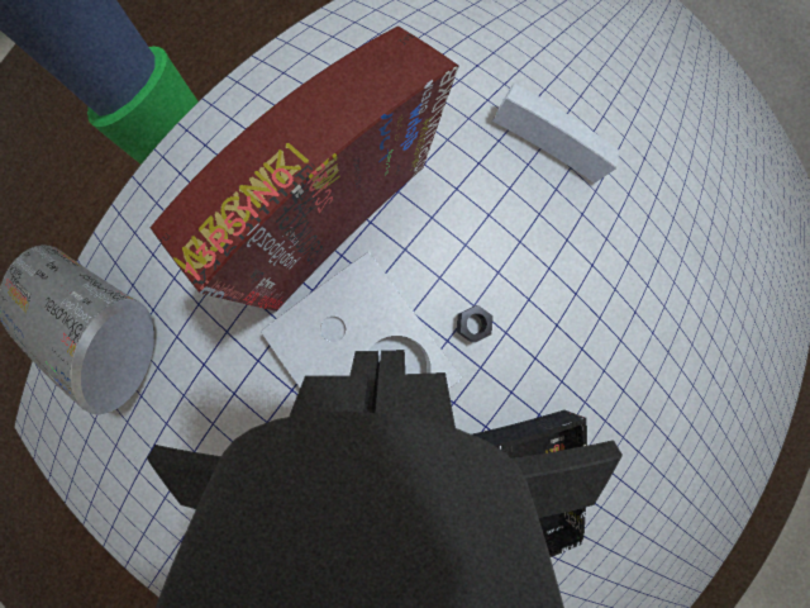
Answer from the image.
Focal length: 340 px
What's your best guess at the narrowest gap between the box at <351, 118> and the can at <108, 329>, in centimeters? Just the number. 6.0
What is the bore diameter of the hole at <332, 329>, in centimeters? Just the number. 1.4
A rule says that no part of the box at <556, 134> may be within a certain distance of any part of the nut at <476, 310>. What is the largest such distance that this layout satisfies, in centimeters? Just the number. 13.2
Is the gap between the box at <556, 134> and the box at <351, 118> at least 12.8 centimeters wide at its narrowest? No
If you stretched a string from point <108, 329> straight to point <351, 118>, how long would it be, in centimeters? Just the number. 15.8
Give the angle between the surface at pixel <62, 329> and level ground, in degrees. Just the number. 16
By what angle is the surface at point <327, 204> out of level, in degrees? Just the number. 90
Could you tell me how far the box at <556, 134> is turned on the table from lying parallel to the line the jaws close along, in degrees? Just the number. 28
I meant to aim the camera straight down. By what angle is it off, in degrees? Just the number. 8
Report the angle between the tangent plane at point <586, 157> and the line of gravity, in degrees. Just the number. 0
